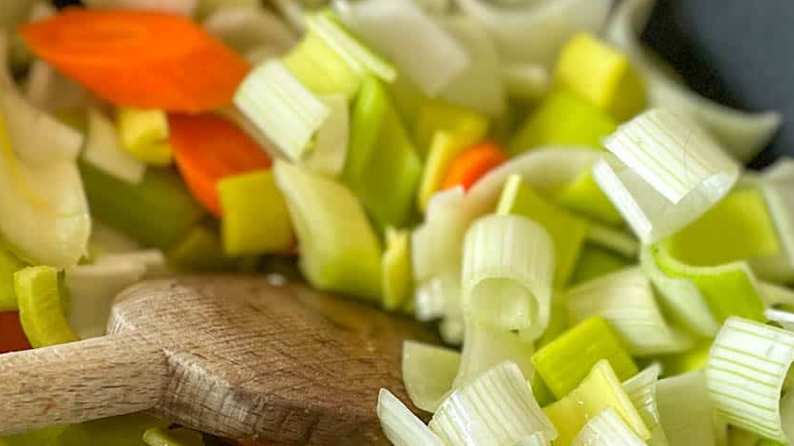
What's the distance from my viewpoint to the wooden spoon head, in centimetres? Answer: 34.1 centimetres
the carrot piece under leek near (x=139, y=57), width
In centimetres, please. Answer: 2.1 centimetres
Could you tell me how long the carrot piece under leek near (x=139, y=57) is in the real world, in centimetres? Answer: 5.0 centimetres
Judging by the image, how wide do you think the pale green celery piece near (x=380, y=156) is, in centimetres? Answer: 1.6 centimetres
